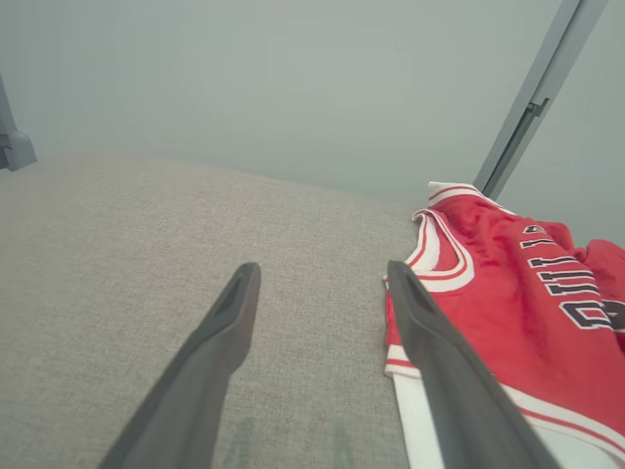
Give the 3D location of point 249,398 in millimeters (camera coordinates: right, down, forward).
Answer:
(-33, 87, 166)

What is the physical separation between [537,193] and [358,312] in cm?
66.9

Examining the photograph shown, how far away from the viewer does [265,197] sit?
361mm

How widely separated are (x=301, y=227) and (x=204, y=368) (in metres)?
0.246

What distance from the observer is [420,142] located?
636mm

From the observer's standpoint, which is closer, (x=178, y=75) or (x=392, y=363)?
(x=392, y=363)

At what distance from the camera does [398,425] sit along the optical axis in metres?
0.164

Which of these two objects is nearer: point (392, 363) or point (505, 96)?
point (392, 363)

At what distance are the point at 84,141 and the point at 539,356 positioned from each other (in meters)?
0.840

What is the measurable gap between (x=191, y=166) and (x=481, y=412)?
41.0 centimetres

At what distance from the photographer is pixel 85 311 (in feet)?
0.648

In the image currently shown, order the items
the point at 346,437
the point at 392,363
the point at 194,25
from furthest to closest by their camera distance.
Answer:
1. the point at 194,25
2. the point at 392,363
3. the point at 346,437

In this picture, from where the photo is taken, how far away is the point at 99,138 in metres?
0.681

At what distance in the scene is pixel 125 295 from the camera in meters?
0.211

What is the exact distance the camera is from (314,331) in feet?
0.679

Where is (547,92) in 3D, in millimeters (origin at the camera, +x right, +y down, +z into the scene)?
(439, -267, 571)

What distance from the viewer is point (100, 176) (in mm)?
345
